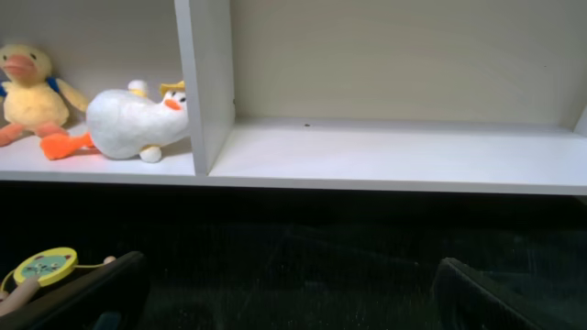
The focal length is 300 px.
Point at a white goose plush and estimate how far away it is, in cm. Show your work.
Location: (135, 125)
Endpoints: (114, 158), (116, 90)
Size in pixels = sqrt((116 - 114)**2 + (158 - 90)**2) = 68 px
True size ~ 7.4 cm
Depth = focal length * true size / size in pixels = 300 * 7.4 / 68 = 32.6 cm
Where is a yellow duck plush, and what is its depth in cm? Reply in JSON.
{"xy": [35, 108], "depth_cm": 37.0}
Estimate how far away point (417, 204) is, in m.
0.424
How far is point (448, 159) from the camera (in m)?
0.371
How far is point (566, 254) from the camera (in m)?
0.342
